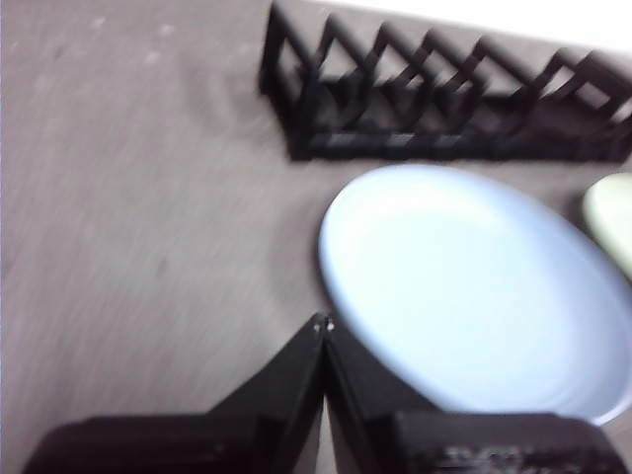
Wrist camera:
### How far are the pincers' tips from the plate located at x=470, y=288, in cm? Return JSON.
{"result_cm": 18.6}

